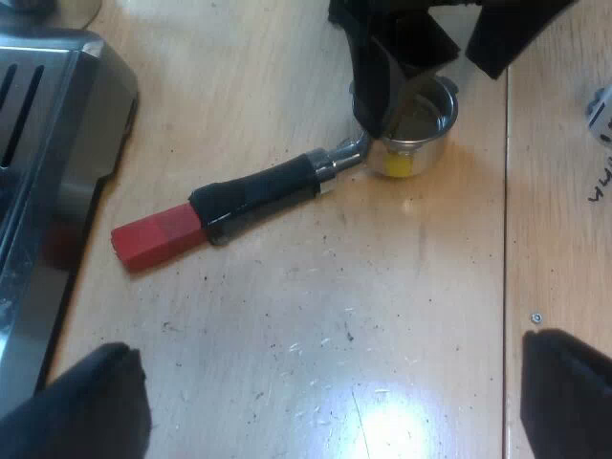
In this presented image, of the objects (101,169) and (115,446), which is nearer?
(115,446)

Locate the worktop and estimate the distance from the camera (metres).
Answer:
(382, 316), 0.320 metres

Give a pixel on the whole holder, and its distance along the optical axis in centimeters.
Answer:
[287, 186], 32.9 centimeters

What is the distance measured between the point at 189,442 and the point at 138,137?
0.638 feet

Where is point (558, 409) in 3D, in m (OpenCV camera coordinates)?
(0.043, 0.029, 0.103)

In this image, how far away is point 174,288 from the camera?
332 millimetres

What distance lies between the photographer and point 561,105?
371 millimetres

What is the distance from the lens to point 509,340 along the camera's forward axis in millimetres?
311

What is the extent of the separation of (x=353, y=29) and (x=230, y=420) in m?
0.199

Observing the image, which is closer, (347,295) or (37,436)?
(37,436)

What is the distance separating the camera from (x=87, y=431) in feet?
0.309

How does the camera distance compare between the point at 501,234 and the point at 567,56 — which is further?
the point at 567,56

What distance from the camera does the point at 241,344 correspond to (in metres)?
0.316

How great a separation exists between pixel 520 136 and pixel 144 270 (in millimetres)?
242

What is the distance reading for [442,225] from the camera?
0.341m

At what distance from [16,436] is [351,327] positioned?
244 millimetres

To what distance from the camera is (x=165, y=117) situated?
0.382 meters

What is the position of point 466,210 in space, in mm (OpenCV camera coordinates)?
(90, -20, 344)

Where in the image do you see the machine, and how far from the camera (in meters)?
(48,143), 0.308 meters

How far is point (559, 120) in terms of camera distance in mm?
367
